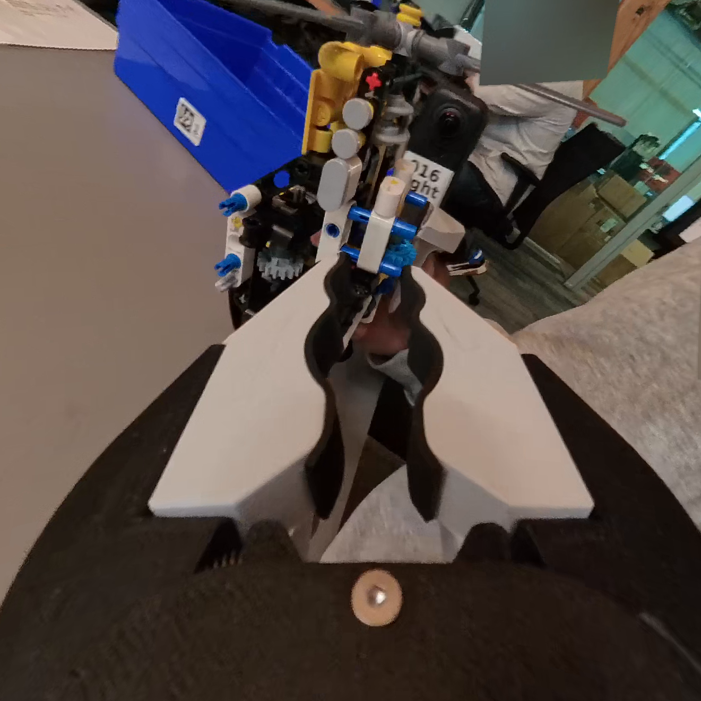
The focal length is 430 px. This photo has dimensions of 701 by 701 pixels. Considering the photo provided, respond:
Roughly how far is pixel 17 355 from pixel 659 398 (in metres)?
0.308

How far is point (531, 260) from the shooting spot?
369.5cm

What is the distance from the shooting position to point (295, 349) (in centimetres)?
9.6

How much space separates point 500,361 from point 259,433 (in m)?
0.051

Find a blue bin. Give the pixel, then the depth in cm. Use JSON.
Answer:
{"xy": [205, 73], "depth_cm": 38.6}

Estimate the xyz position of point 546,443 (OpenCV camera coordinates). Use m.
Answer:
(0.034, 0.016, 0.073)

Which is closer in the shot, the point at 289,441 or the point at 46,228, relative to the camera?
the point at 289,441

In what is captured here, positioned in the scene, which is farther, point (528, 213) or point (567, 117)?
point (528, 213)

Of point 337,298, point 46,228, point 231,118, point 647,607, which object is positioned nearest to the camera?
point 647,607

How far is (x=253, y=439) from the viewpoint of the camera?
0.077m

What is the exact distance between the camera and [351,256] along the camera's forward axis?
145mm

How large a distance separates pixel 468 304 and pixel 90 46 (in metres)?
2.056

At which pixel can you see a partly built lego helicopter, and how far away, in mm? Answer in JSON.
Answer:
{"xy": [349, 139], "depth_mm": 116}

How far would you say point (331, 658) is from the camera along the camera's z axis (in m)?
0.049

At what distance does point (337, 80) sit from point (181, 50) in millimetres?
379

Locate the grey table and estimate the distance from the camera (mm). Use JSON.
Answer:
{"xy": [40, 293], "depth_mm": 262}

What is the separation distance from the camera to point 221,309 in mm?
327

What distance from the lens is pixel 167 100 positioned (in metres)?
0.431

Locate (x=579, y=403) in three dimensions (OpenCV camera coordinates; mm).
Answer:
(44, 10, 79)

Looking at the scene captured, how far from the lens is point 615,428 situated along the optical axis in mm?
182
